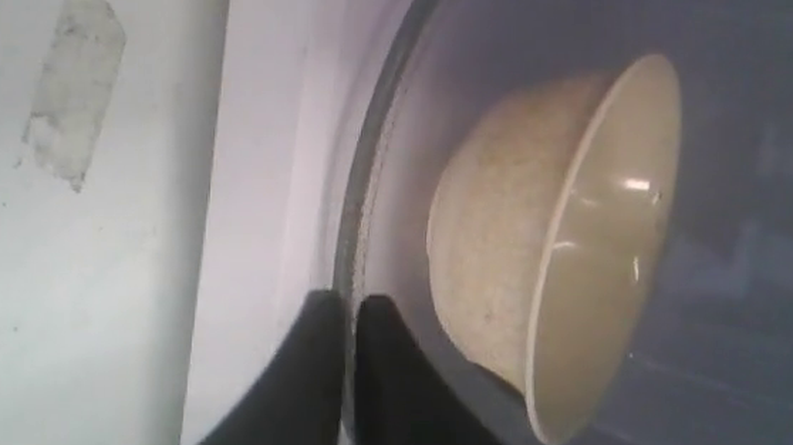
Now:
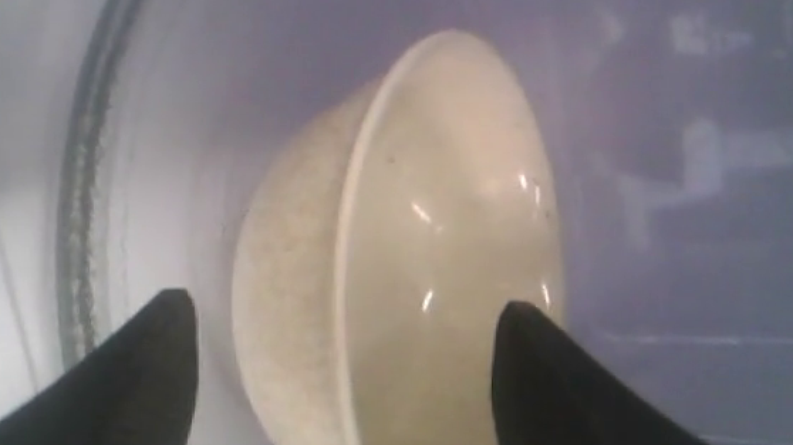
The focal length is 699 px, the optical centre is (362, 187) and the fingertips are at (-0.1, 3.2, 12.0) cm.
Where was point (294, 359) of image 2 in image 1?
[500, 238]
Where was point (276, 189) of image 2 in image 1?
[512, 121]
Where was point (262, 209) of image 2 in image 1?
[494, 134]
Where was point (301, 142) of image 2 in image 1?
[533, 97]
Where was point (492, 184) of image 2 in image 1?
[627, 183]
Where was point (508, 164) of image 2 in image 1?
[642, 172]
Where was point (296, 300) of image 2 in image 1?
[516, 199]
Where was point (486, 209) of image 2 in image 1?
[618, 200]
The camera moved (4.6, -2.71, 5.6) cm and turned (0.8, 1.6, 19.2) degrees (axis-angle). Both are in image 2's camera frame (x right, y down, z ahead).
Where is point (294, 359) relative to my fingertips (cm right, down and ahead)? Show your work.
Match in image 1: (500, 238)
Lens distortion: small
With the camera's turn undone = (500, 238) rotated by (-0.8, -1.6, -19.2) degrees = (491, 203)
Shift in x = 491 − 294 = 197 px
Pixels from centre = 491 − 362 = 129 px
Depth = (focal length × move right − pixels from centre × move ahead) / shift = (699 × 4.6 − 129 × 5.6) / 197 = (3215.4 − 722.4) / 197 = 2493 / 197 = 12.7 cm
Right of the camera = (x − centre x) × depth / focal length = (294 − 362) × 12.7 / 699 = -1.2 cm
Down from the camera = (y − centre y) × depth / focal length = (359 − 187) × 12.7 / 699 = 3.1 cm
Offset = (right, down, depth) − fingertips = (-1.2, 3.1, 12.7) − (-0.1, 3.2, 12.0) = (-1.1, -0.1, 0.7) cm
Would closing now pinch that exact spot? maybe
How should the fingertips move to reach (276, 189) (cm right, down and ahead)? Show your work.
Match in image 1: (512, 121)
Lens distortion: small
With the camera's turn undone = (512, 121) rotated by (-0.8, -1.6, -19.2) degrees = (464, 89)
Shift in x = 464 − 276 = 188 px
Pixels from centre = 464 − 362 = 102 px
Depth = (focal length × move right − pixels from centre × move ahead) / shift = (699 × 4.6 − 102 × 5.6) / 188 = (3215.4 − 571.2) / 188 = 2644.2 / 188 = 14.1 cm
Right of the camera = (x − centre x) × depth / focal length = (276 − 362) × 14.1 / 699 = -1.7 cm
Down from the camera = (y − centre y) × depth / focal length = (189 − 187) × 14.1 / 699 = 0.0 cm
Offset = (right, down, depth) − fingertips = (-1.7, 0.0, 14.1) − (-0.1, 3.2, 12.0) = (-1.6, -3.2, 2.1) cm
Would closing now pinch that exact spot? no
